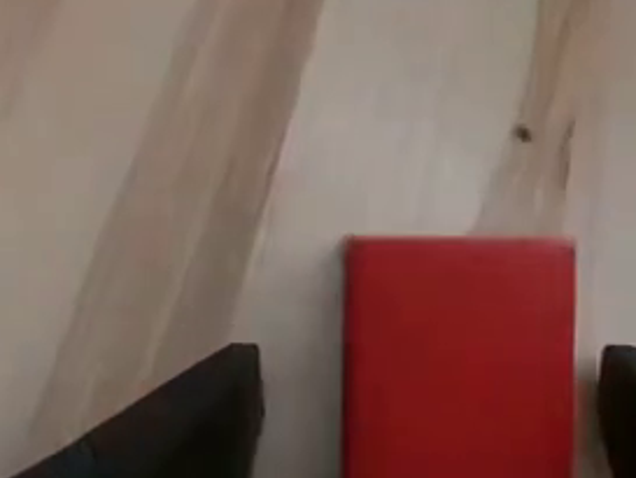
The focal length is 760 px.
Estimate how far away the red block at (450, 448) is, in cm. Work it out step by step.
Physical size ≈ 2.8 cm
Opposite edges: (346, 448), (572, 450)
Apparent size = √((572 - 346)² + (450 - 448)²) = 226 px
Depth = focal length · physical size / apparent size = 760 · 2.8 / 226 = 9.4 cm
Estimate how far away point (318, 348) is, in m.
0.112
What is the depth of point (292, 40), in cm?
13.3
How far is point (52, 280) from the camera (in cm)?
11.5
